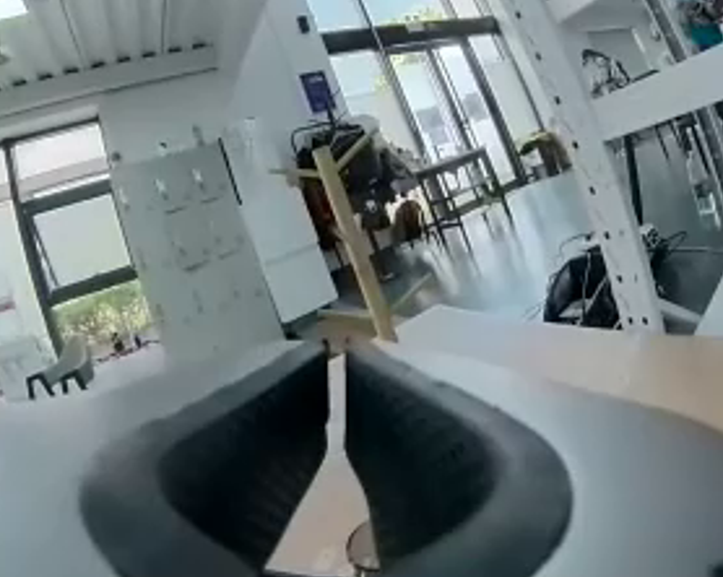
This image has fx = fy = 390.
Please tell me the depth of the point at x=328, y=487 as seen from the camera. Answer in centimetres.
The depth is 41.8 cm.
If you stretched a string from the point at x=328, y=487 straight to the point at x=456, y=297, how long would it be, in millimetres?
They're about 2005 mm apart.
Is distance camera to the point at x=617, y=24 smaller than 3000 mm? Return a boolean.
false
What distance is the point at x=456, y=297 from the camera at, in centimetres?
233.2 cm.
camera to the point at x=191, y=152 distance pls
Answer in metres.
The camera is 2.770 m from the point at x=191, y=152.
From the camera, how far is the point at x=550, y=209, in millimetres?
The camera is 3426 mm from the point at x=550, y=209.
